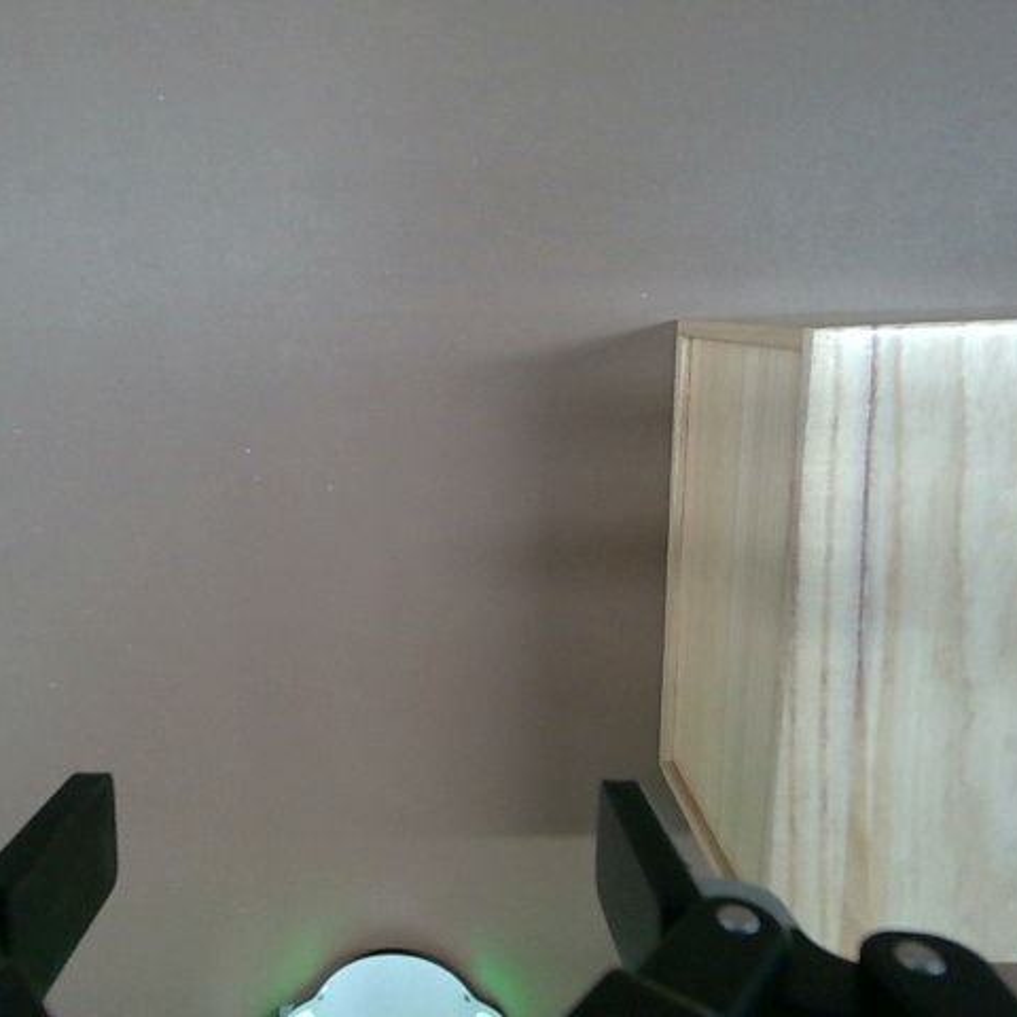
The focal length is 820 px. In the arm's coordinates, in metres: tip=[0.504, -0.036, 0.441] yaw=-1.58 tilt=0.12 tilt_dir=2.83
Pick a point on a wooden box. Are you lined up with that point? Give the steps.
Wooden box: pixel (871, 721)
Spot straight below the gripper: (417, 477)
Offset right in the image ≈ 0.233 m
Offset up in the image ≈ -0.096 m
Image right, in the arm's axes = (cos(yaw), sin(yaw)) = (cos(-1.58), sin(-1.58)) = (-0.009, -1.000)
Image up, in the arm's axes = (-sin(yaw), cos(yaw)) = (1.000, -0.009)
Move = offset right × image right + offset up × image up = 0.233 × (-0.009, -1.000) + (-0.096) × (1.000, -0.009) = (-0.098, -0.232) m
Target = tip + move = (0.504, -0.036) + (-0.098, -0.232) = (0.406, -0.268) m
Length of the move = √((-0.098)² + (-0.232)²) = 0.252 m
Lined up (within 0.02 m)? 0.252 ≥ 0.02, so no
